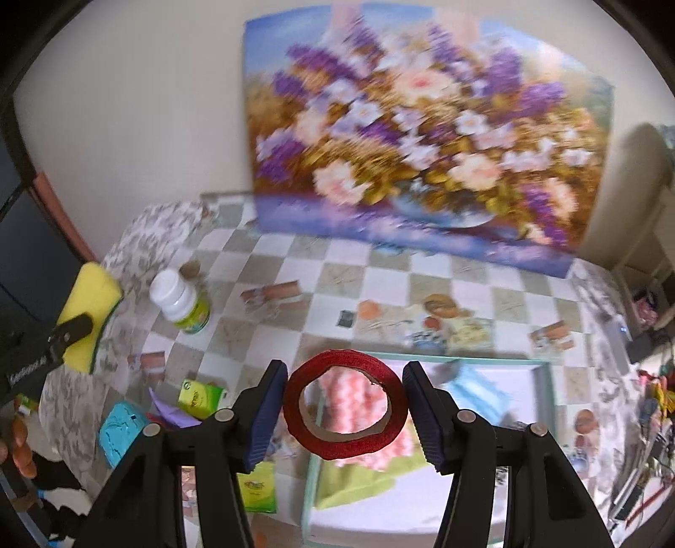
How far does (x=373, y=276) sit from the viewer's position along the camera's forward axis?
0.384m

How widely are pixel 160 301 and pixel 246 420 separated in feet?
0.893

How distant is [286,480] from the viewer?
0.237 m

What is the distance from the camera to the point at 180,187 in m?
0.534

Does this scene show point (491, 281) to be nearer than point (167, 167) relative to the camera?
Yes

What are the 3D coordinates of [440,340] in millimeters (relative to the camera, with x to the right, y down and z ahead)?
(130, 58, 321)

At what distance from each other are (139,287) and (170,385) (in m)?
0.243

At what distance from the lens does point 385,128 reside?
29.9cm

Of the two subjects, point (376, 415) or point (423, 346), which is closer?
point (376, 415)

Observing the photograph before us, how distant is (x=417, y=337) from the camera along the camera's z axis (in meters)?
0.326

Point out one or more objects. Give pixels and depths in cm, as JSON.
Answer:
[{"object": "big flower painting", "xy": [422, 138], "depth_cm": 29.7}, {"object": "white bottle", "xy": [181, 301], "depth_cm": 28.6}, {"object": "tray", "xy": [544, 380], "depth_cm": 25.7}, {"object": "green packet", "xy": [200, 394], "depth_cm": 27.2}]

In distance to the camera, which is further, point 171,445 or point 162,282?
point 162,282

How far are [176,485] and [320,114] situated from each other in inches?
15.98

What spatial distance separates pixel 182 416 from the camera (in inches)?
9.25

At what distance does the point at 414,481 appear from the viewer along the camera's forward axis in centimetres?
22.6

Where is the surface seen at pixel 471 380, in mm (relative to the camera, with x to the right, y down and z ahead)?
(144, 93, 254)

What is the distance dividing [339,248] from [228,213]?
26.3cm

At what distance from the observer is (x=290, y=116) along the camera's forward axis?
1.019ft
